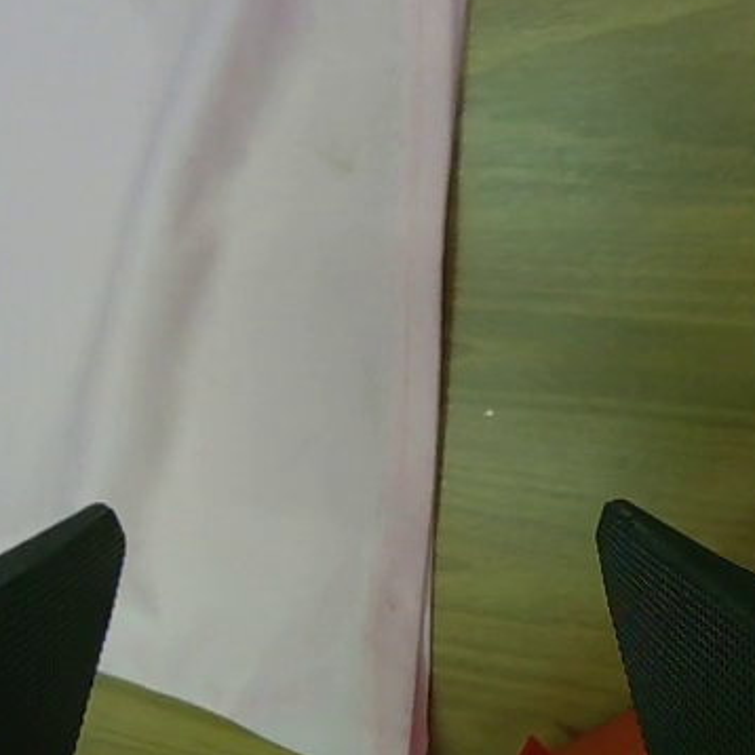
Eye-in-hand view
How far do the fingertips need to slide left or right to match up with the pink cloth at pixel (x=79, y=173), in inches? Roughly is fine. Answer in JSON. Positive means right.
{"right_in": -4}
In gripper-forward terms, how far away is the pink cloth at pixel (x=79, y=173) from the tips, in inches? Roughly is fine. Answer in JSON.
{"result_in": 7}
